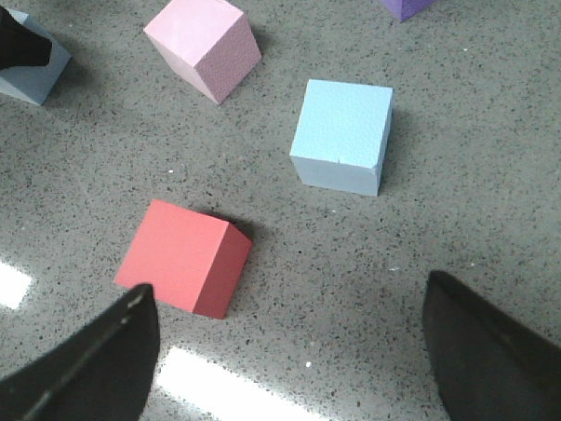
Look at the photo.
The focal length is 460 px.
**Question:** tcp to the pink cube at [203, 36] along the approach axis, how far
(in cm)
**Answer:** 27.9 cm

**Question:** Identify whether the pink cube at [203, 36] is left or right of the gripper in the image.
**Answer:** left

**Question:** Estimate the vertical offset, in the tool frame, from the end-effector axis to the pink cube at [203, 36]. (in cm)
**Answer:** 5.4 cm up

